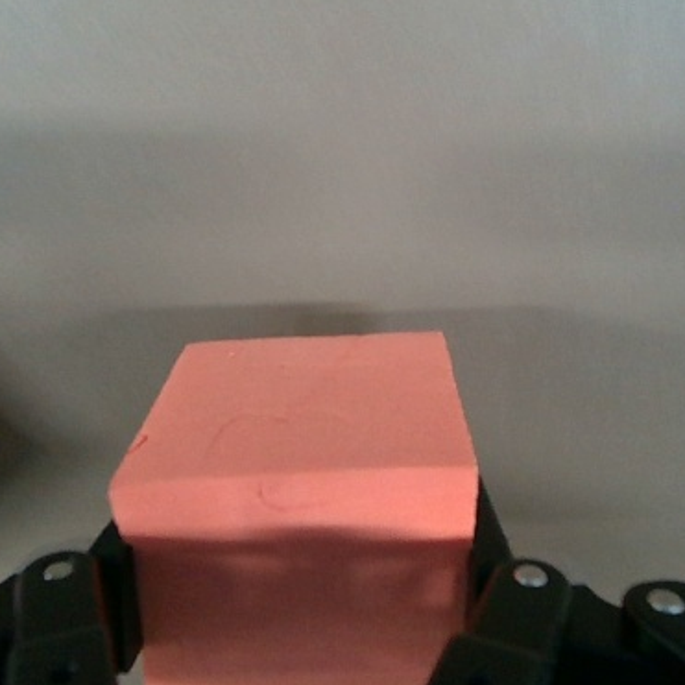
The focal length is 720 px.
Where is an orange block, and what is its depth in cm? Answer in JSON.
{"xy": [294, 488], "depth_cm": 11.5}
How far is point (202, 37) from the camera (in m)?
0.198
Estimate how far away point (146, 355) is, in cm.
22.3
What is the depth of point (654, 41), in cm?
19.6
